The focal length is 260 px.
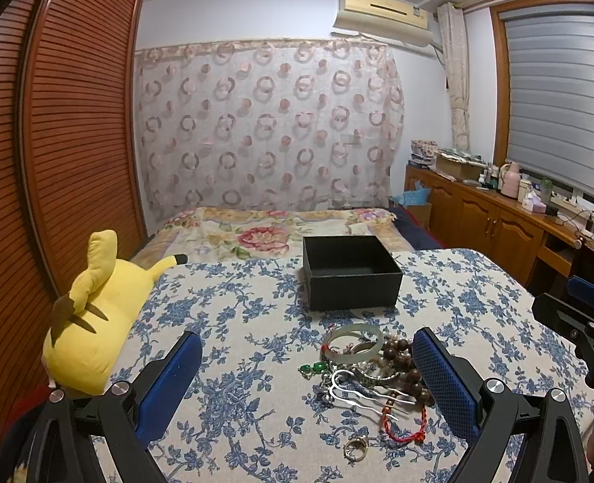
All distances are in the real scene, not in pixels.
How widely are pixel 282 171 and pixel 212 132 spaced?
67.8cm

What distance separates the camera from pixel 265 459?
0.164 meters

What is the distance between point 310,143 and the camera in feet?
6.900

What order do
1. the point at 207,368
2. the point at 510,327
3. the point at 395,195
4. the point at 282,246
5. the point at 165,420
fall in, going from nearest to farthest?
1. the point at 165,420
2. the point at 207,368
3. the point at 510,327
4. the point at 282,246
5. the point at 395,195

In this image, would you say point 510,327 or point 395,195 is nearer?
point 510,327

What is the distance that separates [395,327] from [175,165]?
2185 mm

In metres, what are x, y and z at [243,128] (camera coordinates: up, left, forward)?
(0.930, 0.437, 1.979)

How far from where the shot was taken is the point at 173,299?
37.0cm

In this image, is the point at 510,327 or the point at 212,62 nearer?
the point at 510,327

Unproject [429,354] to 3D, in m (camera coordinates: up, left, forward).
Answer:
(-0.044, -0.052, 0.086)

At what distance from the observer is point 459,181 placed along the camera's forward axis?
5.258 ft

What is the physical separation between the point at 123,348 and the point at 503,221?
1736mm

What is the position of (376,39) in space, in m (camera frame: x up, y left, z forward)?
(1.838, -0.676, 1.758)

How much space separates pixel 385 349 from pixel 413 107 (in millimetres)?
2464

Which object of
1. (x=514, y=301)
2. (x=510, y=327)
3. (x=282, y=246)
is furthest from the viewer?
(x=282, y=246)

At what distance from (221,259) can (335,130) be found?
62.13 inches

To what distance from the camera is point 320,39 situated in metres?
1.728

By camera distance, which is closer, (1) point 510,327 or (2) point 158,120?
(1) point 510,327

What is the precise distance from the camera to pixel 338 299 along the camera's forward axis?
0.343 metres

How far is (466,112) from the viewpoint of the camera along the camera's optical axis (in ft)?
5.693

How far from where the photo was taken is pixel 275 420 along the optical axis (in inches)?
7.98

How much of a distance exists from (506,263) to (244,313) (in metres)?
1.530

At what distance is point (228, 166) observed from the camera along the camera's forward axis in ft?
6.839
